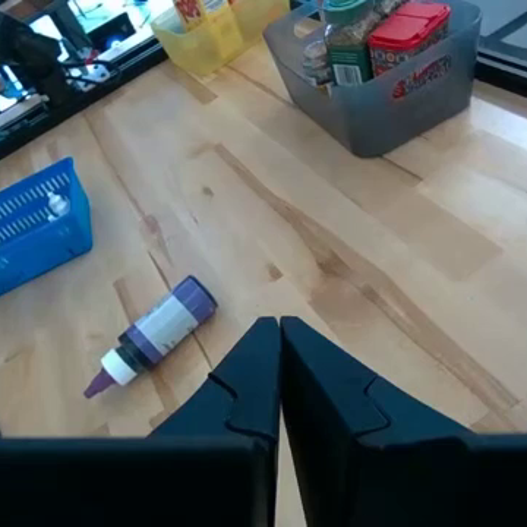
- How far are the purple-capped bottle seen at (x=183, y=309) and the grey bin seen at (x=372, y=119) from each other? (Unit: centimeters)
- 22.6 cm
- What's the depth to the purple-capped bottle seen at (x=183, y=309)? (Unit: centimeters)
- 36.1 cm
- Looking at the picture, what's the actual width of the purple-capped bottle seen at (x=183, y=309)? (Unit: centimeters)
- 3.4 cm
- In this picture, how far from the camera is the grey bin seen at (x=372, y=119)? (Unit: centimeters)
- 40.3 cm
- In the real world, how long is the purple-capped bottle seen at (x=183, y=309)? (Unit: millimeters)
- 121 mm
